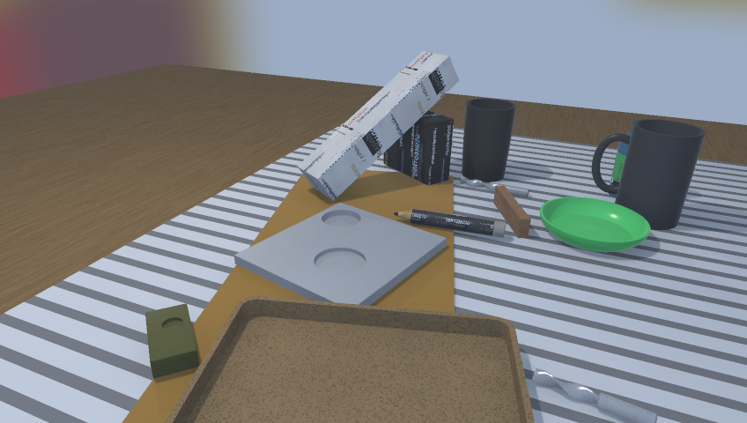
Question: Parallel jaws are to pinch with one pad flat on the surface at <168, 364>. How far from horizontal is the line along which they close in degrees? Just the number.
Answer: 0

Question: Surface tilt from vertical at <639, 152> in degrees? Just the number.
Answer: 0

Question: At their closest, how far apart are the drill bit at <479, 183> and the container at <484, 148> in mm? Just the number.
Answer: 16

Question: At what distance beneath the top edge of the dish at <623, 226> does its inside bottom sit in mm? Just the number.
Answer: 18

